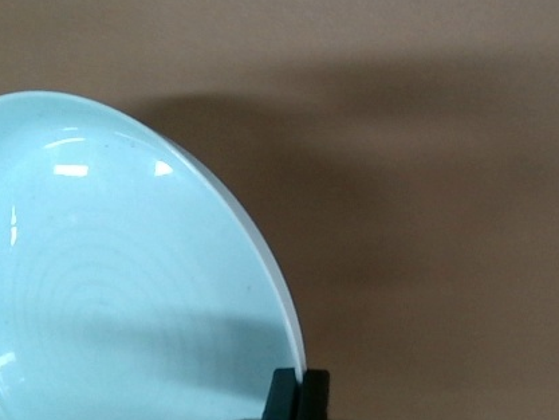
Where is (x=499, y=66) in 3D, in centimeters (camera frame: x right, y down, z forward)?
(11.2, -7.3, 25.4)

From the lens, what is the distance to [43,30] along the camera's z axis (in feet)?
0.93

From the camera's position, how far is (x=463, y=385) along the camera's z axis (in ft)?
1.07

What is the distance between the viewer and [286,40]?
0.27 meters

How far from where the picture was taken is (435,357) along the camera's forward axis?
1.055 ft

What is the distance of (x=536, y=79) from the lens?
253 mm

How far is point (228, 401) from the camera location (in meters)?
0.19

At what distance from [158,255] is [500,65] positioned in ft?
0.62

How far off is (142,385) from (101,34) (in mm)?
179

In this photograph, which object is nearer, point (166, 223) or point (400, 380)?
point (166, 223)

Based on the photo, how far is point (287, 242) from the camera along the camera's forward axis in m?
0.31

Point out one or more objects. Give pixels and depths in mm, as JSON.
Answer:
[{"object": "round pale-blue plate", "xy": [82, 294], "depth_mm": 207}]

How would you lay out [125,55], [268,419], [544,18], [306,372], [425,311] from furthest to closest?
[425,311] → [125,55] → [544,18] → [306,372] → [268,419]

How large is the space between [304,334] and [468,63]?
188 mm

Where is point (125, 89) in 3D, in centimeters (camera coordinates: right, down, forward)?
(-8.2, -6.5, 28.8)

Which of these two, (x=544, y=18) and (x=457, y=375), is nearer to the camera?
(x=544, y=18)

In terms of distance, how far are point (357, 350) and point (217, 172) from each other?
0.14m

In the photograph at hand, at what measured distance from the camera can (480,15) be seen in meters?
0.25
